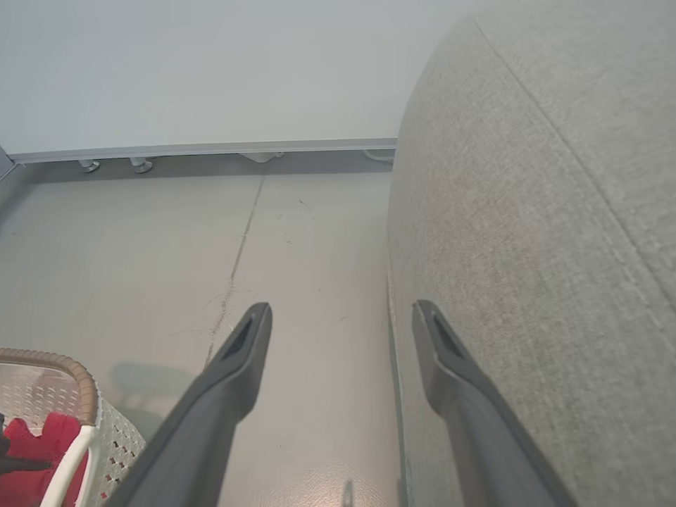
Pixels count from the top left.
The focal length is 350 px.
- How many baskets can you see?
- You can see one basket.
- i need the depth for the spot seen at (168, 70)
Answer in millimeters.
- 549 millimetres
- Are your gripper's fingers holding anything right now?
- No, there is nothing between your gripper's fingers.
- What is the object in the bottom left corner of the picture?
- A white basket with a tan rim
